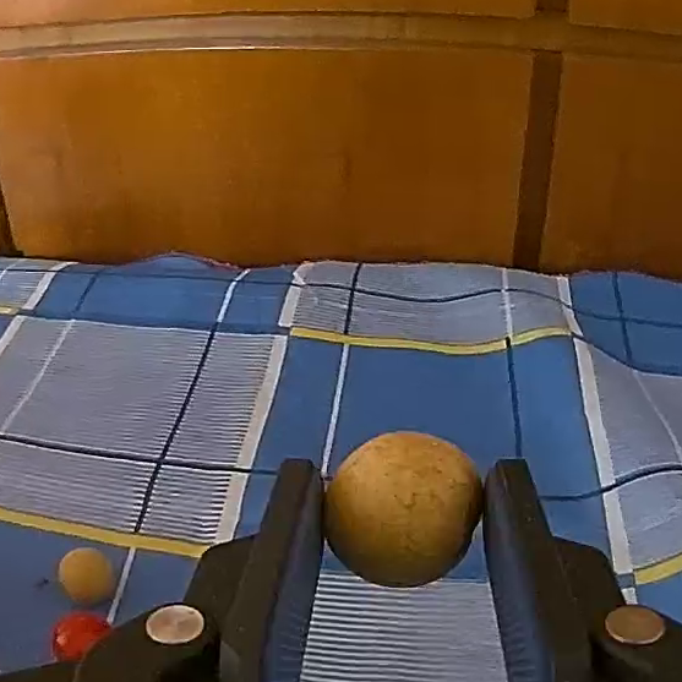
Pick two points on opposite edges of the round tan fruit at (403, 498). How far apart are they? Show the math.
Real span ≈ 2.5 cm
Edges: (403, 432), (403, 585)
Apparent span = 585 - 432 = 153 px
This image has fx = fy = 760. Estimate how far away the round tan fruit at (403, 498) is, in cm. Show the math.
Distance = focal length · real span / apparent span = 760 · 2.5 / 153 = 12.4 cm
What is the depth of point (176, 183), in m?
0.494
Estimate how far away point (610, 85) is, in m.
0.451
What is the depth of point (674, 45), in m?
0.435
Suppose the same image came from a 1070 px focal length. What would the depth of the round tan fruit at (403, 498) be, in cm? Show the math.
Distance = focal length · real span / apparent span = 1070 · 2.5 / 153 = 17.5 cm
